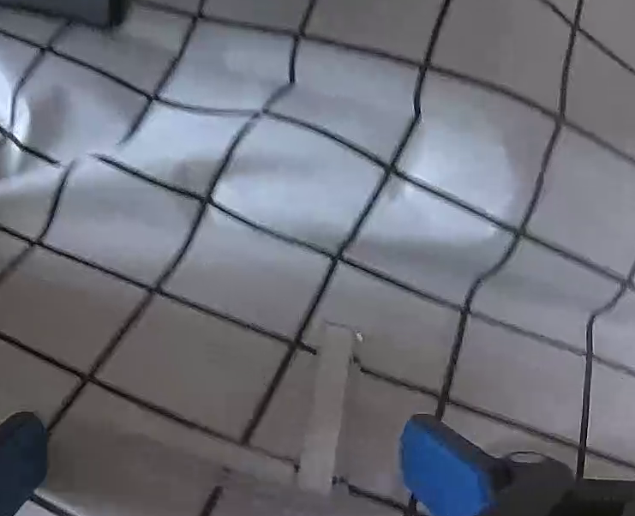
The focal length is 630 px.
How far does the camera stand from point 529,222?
0.20m

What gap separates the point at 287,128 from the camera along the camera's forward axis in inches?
8.02

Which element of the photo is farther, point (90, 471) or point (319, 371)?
point (319, 371)

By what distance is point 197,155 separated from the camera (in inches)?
7.99

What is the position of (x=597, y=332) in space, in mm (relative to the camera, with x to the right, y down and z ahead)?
(99, 25, 209)

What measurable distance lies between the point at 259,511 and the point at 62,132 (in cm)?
14.7

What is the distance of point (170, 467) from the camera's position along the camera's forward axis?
15.1cm

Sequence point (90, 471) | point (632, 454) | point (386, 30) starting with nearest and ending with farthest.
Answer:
point (90, 471)
point (632, 454)
point (386, 30)

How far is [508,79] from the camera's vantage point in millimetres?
193

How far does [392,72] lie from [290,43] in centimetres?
3.9

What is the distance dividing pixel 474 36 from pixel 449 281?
7.9 centimetres

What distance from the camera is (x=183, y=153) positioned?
204mm

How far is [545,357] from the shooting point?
0.652 feet

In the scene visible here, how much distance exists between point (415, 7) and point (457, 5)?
0.046ft

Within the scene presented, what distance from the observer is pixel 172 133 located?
21.1 cm

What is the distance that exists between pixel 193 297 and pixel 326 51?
0.09 metres

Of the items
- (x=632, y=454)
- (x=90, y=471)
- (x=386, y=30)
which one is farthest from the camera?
(x=386, y=30)

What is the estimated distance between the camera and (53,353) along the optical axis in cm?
16.9

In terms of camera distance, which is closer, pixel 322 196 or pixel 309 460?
pixel 309 460

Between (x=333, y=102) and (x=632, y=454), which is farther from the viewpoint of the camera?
(x=333, y=102)

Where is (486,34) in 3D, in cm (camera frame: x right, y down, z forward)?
(5.6, -7.1, 19.5)

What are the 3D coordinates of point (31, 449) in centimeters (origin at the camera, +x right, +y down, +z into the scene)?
(-5.7, 3.9, 11.6)

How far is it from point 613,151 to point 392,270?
0.278 feet
